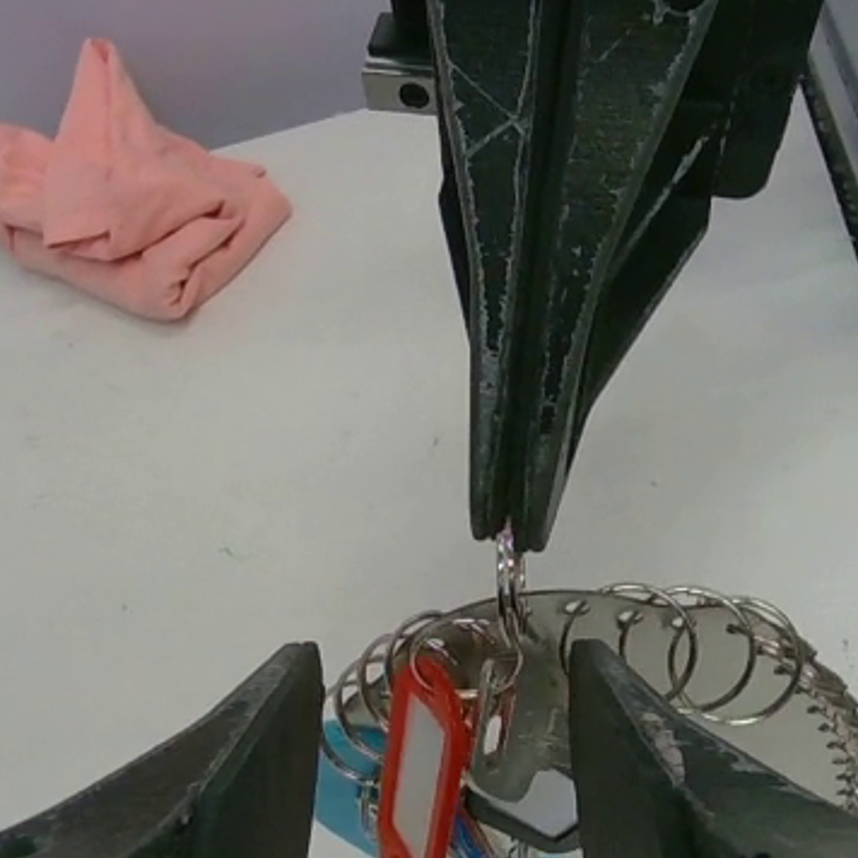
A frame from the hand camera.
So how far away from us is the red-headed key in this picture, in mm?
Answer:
Around 154 mm.
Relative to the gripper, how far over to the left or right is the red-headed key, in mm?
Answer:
2 mm left.
